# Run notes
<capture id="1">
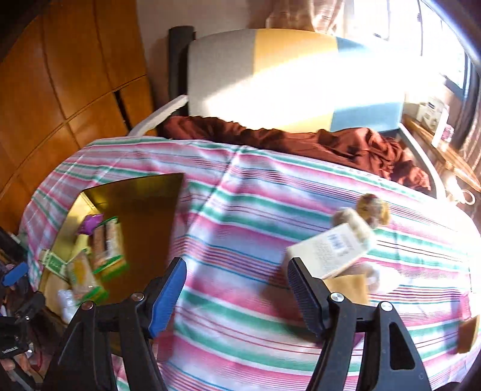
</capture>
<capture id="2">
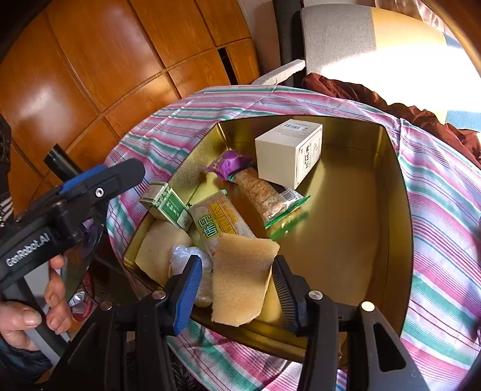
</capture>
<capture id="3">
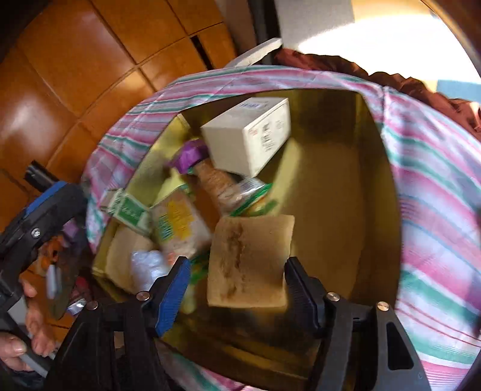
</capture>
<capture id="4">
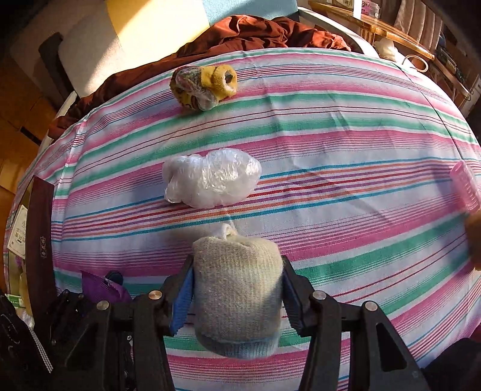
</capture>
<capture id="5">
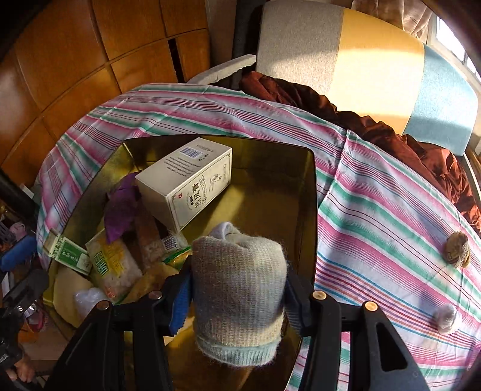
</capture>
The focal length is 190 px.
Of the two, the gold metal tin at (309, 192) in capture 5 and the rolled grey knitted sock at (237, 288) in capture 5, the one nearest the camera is the rolled grey knitted sock.
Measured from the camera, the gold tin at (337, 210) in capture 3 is six inches away.
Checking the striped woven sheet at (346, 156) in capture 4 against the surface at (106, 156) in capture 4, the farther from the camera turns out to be the surface at (106, 156) in capture 4.
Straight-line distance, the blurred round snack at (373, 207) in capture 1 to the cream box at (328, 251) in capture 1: five inches.
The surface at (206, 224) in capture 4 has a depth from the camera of six inches.
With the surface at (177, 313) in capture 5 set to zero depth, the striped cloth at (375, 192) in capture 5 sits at five inches.
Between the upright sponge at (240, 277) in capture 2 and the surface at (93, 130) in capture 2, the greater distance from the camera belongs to the surface at (93, 130) in capture 2.
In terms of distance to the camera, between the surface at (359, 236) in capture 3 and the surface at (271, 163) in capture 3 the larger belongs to the surface at (271, 163) in capture 3.
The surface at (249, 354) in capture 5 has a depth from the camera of three inches.
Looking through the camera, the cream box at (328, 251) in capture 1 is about eight inches away.
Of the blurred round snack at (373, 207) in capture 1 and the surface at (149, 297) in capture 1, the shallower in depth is the surface at (149, 297) in capture 1.
